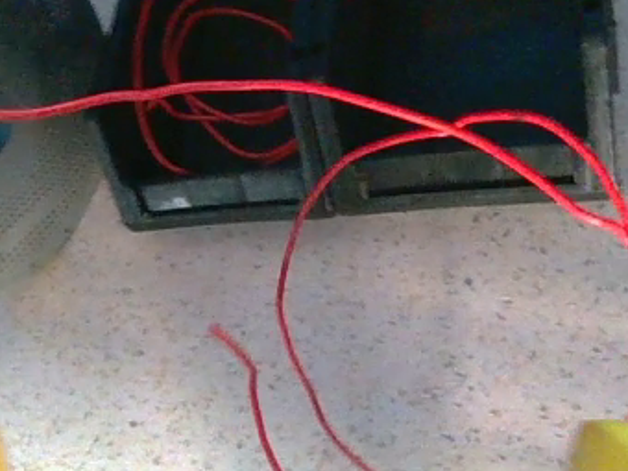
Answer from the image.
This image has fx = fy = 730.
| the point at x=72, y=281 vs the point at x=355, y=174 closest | point at x=355, y=174 |
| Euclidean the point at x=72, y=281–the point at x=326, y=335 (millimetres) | 166 |
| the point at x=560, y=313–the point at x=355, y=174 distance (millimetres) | 105 |
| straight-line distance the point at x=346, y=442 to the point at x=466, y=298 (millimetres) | 83 |
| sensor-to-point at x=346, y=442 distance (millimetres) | 326 |
